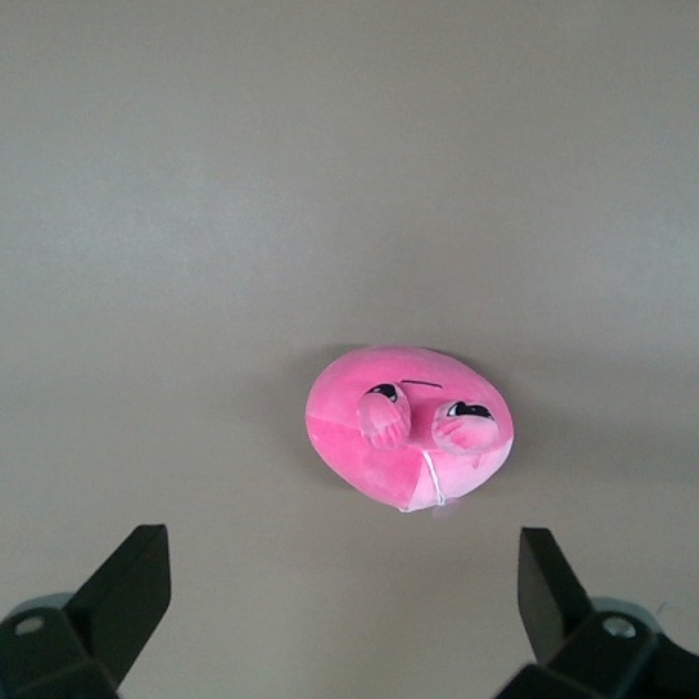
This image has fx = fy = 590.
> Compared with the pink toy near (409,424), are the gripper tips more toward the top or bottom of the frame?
Bottom.
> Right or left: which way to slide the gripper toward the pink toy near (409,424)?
Right.
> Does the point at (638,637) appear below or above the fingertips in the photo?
Below.
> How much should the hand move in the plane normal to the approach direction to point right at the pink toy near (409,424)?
Right 0.031 m, down 0.029 m.
